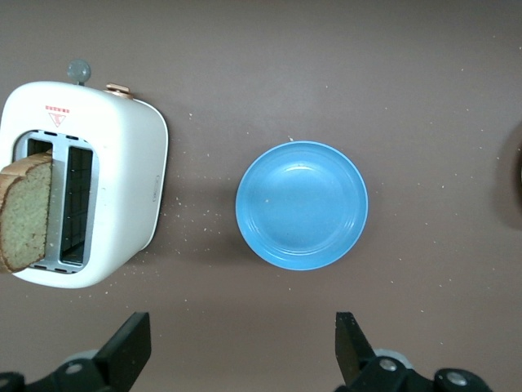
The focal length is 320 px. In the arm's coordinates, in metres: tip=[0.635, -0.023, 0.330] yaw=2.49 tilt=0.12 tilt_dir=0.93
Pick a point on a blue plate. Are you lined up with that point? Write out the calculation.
Blue plate: at (302, 199)
Going straight down, the gripper lands at: (256, 196)
Gap right in the picture ~ 0.070 m
Gap up in the picture ~ -0.007 m
Picture right, in the arm's axes = (cos(yaw), sin(yaw)) = (cos(2.49), sin(2.49)) = (-0.795, 0.606)
Picture up, in the arm's axes = (-sin(yaw), cos(yaw)) = (-0.606, -0.795)
Move = gap right * picture right + gap up * picture up = 0.070 * (-0.795, 0.606) + (-0.007) * (-0.606, -0.795) = (-0.051, 0.048) m
Target = tip + move = (0.635, -0.023) + (-0.051, 0.048) = (0.584, 0.025) m
Distance to move = sqrt((-0.051)**2 + 0.048**2) = 0.070 m
Lined up (within 0.02 m)? 0.070 >= 0.02, so no
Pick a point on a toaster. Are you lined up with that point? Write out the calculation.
Toaster: at (106, 136)
Going straight down, the gripper lands at: (256, 196)
Gap right in the picture ~ -0.147 m
Gap up in the picture ~ 0.094 m
Picture right, in the arm's axes = (cos(yaw), sin(yaw)) = (cos(2.49), sin(2.49)) = (-0.795, 0.606)
Picture up, in the arm's axes = (-sin(yaw), cos(yaw)) = (-0.606, -0.795)
Move = gap right * picture right + gap up * picture up = -0.147 * (-0.795, 0.606) + 0.094 * (-0.606, -0.795) = (0.060, -0.164) m
Target = tip + move = (0.635, -0.023) + (0.060, -0.164) = (0.695, -0.187) m
Distance to move = sqrt(0.060**2 + (-0.164)**2) = 0.175 m
Lined up (within 0.02 m)? 0.175 >= 0.02, so no
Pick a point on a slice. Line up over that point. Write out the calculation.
Slice: at (26, 179)
Going straight down, the gripper lands at: (256, 196)
Gap right in the picture ~ -0.208 m
Gap up in the picture ~ 0.057 m
Picture right, in the arm's axes = (cos(yaw), sin(yaw)) = (cos(2.49), sin(2.49)) = (-0.795, 0.606)
Picture up, in the arm's axes = (-sin(yaw), cos(yaw)) = (-0.606, -0.795)
Move = gap right * picture right + gap up * picture up = -0.208 * (-0.795, 0.606) + 0.057 * (-0.606, -0.795) = (0.131, -0.171) m
Target = tip + move = (0.635, -0.023) + (0.131, -0.171) = (0.766, -0.194) m
Distance to move = sqrt(0.131**2 + (-0.171)**2) = 0.215 m
Already lined up (within 0.02 m)? 0.215 >= 0.02, so no
